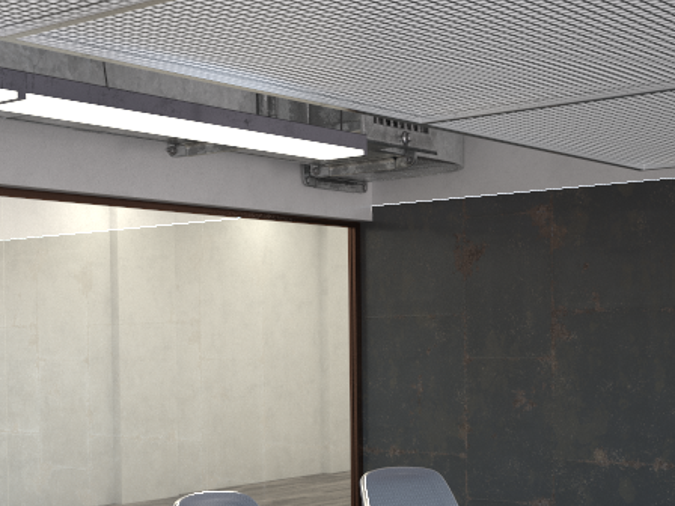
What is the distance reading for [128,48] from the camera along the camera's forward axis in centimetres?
300

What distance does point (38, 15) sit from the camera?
105 inches

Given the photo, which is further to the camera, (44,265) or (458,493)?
(458,493)

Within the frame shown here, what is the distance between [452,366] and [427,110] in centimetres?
492

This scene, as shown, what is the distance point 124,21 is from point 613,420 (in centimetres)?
593

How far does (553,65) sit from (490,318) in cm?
531

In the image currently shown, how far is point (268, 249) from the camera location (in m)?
8.39

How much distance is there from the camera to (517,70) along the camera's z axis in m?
3.42

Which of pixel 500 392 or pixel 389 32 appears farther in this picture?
pixel 500 392

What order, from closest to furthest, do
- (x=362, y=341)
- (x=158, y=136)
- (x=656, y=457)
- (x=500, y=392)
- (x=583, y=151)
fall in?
(x=583, y=151)
(x=158, y=136)
(x=656, y=457)
(x=500, y=392)
(x=362, y=341)

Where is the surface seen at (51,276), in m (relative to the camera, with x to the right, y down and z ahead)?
(-1.48, 0.12, 6.86)

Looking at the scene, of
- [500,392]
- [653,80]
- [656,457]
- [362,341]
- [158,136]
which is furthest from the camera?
[362,341]

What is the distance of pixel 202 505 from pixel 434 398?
4.75m

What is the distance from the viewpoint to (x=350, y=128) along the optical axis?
6800 mm

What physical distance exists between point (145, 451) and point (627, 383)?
2869mm

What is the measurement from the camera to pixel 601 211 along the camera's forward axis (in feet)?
27.0

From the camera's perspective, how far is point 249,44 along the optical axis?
118 inches

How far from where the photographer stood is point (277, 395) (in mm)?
8397

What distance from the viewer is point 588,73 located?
11.5 feet

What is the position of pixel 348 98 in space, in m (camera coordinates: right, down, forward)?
(0.03, -0.42, 3.73)

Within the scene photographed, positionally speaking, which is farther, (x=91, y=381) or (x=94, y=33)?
(x=91, y=381)

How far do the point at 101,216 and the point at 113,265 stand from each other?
280 mm

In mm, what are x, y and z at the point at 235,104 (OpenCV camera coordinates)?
(-491, -708, 6486)
